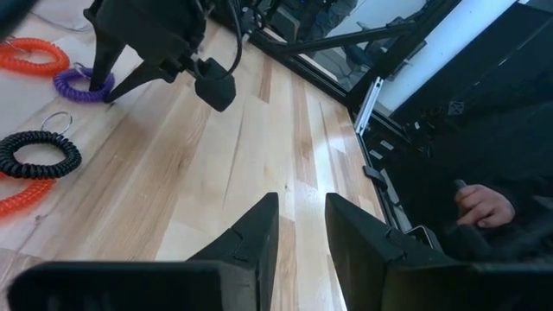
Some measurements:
Keeping the gripper fixed, to line up with it the purple keychain at (x=81, y=72) would have to be pushed in this view to the right.
the depth move for the black coil to reach the orange keychain at (x=23, y=44), relative to the camera, is farther
With the camera unmoved, the horizontal direction the orange keychain at (x=23, y=44) must move in to be centred is right.
the depth move for the purple keychain at (x=81, y=72) to reach the black coil, relative to the camera, is closer
